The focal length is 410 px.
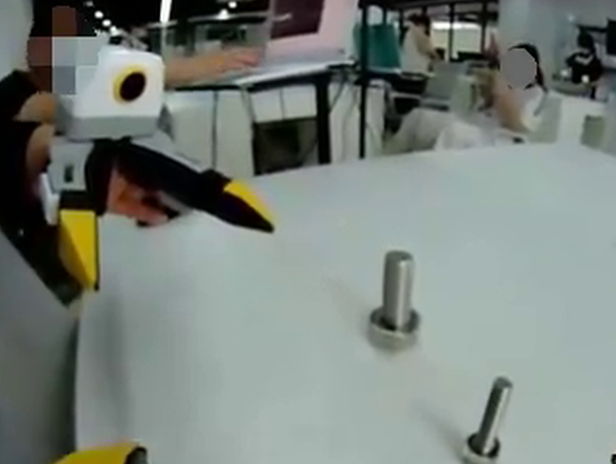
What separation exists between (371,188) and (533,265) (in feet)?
0.926

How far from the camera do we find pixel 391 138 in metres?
2.627

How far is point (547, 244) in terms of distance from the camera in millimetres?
406

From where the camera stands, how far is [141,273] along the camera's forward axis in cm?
39.8

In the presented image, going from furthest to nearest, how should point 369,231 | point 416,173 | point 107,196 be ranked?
point 416,173
point 369,231
point 107,196

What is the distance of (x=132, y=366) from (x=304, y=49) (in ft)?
2.516

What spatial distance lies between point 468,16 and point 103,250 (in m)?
5.374

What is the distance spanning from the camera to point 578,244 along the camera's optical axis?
404 millimetres

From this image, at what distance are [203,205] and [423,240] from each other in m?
0.242

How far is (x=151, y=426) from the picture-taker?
0.219m

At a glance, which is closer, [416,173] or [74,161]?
[74,161]

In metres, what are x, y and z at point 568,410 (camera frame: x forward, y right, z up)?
(0.197, 0.159, -0.108)

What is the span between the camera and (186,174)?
0.289 meters

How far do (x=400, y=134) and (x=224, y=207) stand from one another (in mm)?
2430

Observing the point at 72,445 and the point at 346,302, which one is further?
the point at 346,302

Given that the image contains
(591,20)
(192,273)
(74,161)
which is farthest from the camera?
(591,20)

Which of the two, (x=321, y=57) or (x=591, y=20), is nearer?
(x=321, y=57)

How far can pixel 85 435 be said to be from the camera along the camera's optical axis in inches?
8.24

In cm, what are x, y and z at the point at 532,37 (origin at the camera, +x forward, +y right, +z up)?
(401.8, 257.7, 244.4)

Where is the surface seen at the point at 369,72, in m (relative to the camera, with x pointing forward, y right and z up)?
(1.955, 0.291, 0.814)

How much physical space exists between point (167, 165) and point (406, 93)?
3.154 m

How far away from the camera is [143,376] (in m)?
0.261

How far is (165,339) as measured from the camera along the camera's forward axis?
0.979ft
